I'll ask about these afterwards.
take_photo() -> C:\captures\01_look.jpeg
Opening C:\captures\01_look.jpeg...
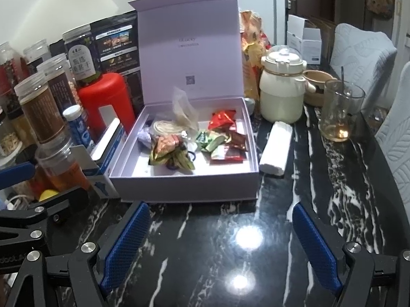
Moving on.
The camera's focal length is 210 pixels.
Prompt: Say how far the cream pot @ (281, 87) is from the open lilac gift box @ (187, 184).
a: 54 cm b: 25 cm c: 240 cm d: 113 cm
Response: b

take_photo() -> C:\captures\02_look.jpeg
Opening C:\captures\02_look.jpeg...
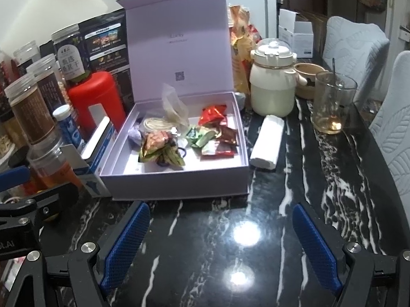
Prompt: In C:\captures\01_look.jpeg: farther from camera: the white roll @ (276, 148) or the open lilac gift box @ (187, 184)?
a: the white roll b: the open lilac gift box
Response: a

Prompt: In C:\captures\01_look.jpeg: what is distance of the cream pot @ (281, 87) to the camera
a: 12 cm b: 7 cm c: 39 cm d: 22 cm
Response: c

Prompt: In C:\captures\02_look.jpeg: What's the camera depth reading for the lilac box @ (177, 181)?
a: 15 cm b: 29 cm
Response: b

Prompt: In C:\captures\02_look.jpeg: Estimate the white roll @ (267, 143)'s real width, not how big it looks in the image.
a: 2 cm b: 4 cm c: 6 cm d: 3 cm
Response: b

